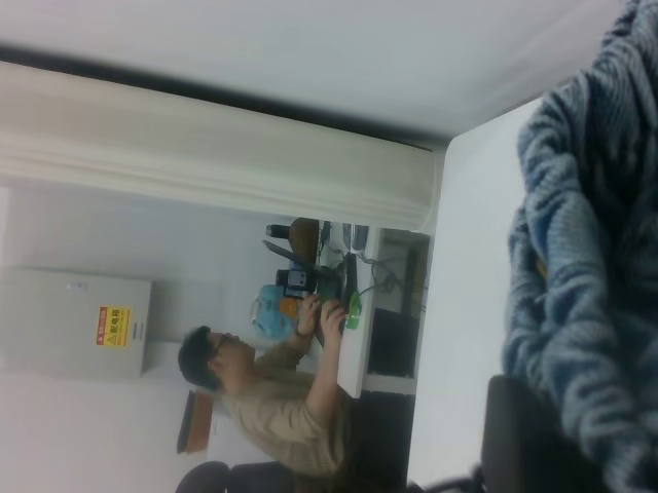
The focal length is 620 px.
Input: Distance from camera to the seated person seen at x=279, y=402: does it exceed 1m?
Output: Yep.
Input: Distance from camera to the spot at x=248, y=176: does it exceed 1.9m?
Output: Nope.
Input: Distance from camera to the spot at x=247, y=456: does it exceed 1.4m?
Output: Yep.
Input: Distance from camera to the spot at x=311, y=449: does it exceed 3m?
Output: Nope.
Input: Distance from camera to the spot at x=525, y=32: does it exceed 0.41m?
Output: Yep.
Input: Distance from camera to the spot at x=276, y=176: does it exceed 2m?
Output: Nope.
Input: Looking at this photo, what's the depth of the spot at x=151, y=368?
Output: 2.91m.
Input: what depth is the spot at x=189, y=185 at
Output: 0.90m.
